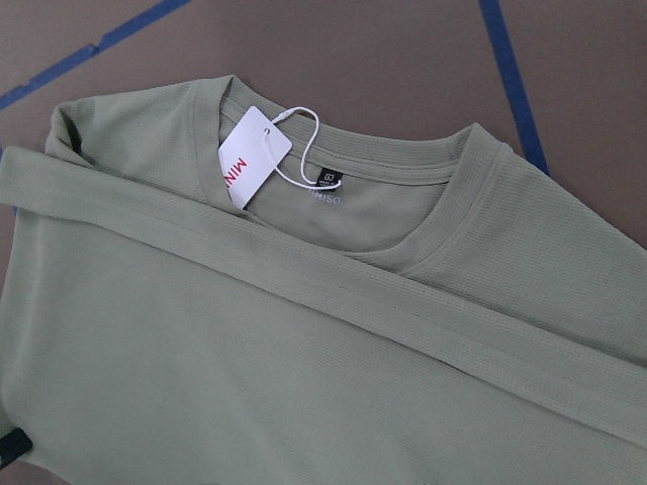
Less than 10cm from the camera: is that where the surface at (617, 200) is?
nope
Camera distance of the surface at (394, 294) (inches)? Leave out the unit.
11.9
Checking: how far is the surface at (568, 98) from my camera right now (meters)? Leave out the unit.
0.259
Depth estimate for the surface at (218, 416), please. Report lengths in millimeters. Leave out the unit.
351
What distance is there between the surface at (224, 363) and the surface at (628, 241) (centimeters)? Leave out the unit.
27.2
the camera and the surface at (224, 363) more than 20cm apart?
yep
